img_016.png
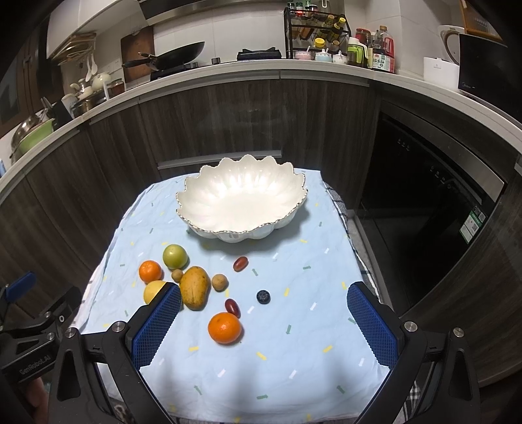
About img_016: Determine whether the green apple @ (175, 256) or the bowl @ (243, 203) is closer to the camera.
The green apple
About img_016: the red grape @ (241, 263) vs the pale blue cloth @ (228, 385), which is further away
The red grape
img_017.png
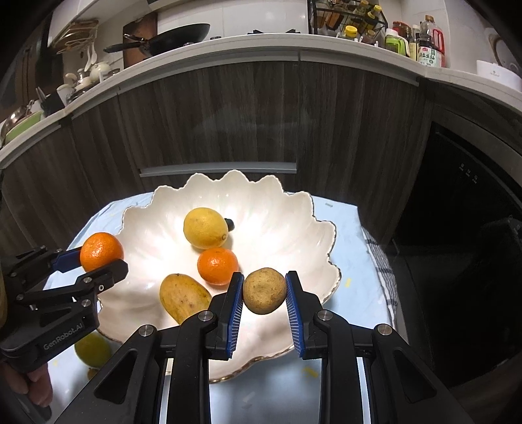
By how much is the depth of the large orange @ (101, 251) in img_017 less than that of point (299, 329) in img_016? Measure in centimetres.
13.5 cm
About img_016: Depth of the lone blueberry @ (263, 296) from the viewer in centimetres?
29.7 cm
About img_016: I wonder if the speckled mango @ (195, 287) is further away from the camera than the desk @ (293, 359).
Yes
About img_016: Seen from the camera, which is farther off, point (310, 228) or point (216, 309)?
Point (310, 228)
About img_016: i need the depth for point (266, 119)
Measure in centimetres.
71.3 cm
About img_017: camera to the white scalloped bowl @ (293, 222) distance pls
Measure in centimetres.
25.2 cm
